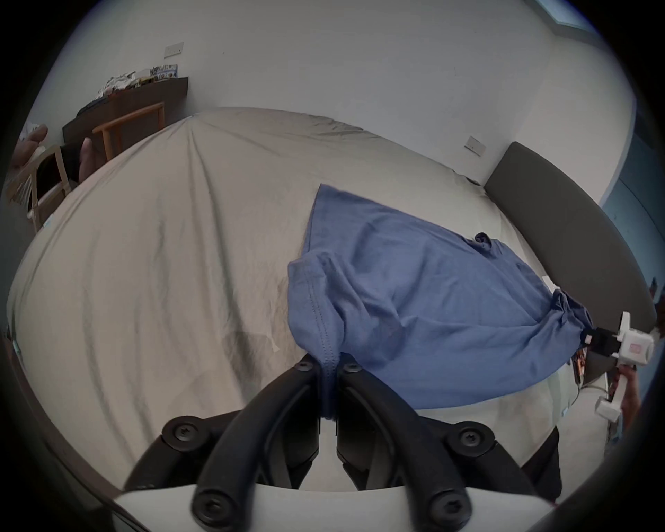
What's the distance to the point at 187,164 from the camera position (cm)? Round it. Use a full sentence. The distance between the lens and the point at 187,164 is 34 cm.
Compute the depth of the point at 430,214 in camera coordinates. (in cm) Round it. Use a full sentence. From the lens, the point at 430,214 is about 47 cm away.
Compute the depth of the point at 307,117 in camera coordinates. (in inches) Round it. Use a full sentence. The point at 307,117 has a depth from the camera of 35 in.
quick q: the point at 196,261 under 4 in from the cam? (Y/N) N
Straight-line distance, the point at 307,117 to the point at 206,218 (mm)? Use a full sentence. The straight-line distance between the point at 307,117 and the point at 206,218 is 974 mm.
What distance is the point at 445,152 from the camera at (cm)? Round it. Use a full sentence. From the viewpoint of this photo, the point at 445,152 is 106 cm away.
